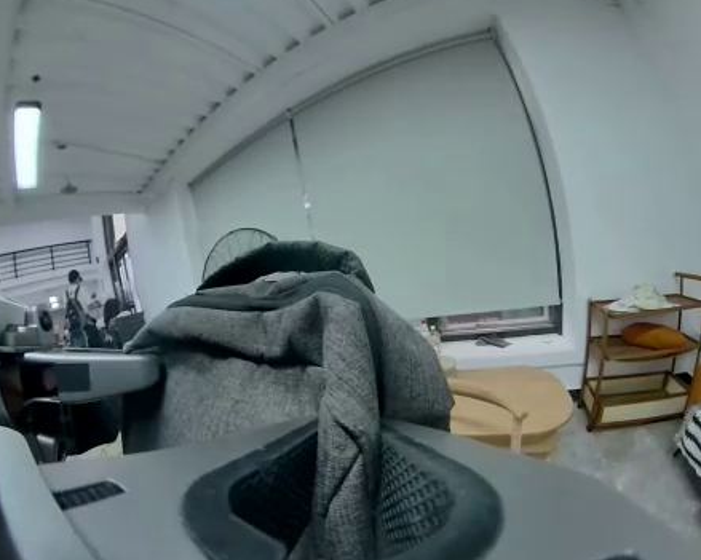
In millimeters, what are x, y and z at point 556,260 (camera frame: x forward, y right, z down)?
(1477, 1502, -161)

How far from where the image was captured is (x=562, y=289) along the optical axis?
146.4 centimetres

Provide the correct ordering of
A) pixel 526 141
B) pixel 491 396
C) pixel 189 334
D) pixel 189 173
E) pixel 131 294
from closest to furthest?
pixel 189 334 → pixel 491 396 → pixel 526 141 → pixel 189 173 → pixel 131 294

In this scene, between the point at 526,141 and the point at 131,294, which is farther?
the point at 131,294

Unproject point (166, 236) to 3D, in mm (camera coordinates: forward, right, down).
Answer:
(3098, -2733, -683)

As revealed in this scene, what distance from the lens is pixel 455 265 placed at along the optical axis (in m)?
1.792

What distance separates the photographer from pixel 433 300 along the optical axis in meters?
1.893

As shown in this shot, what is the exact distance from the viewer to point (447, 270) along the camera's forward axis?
1.825m

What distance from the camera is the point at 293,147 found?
2266 millimetres

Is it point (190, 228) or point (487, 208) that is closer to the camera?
point (487, 208)

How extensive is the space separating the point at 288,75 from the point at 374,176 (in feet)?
4.164

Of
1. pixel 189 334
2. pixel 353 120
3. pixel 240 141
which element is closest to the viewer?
pixel 189 334

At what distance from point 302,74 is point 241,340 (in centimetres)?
257.6

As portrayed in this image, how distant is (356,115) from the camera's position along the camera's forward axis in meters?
1.962

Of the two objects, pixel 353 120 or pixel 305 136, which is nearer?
pixel 353 120

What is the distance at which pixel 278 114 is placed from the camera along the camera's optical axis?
89.14 inches

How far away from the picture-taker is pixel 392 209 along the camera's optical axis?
1949mm

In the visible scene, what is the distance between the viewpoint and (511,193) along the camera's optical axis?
1562 millimetres

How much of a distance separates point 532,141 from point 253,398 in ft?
7.274

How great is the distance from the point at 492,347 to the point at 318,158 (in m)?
2.219

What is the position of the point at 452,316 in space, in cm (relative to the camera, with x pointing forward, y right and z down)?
(222.7, 98.7, 34.6)

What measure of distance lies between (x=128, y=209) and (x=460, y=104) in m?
4.712

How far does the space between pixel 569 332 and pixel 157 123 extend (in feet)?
14.613
